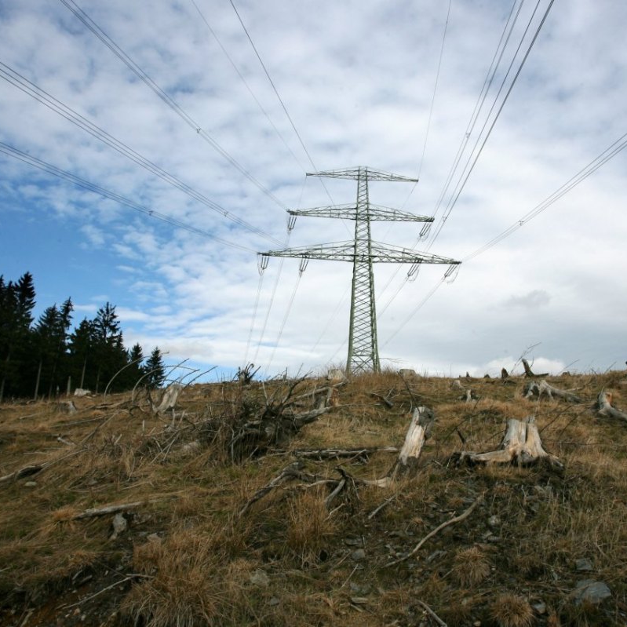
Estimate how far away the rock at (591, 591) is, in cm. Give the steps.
Edges: (570, 594), (611, 596)
Actual size ≈ 31.0 cm
Size in the image = sqrt((611 - 570)^2 + (596 - 594)^2) = 41 px
Focal length ≈ 460 px
Depth = focal length * actual size / size in the image = 460 * 31.0 / 41 = 347.8 cm
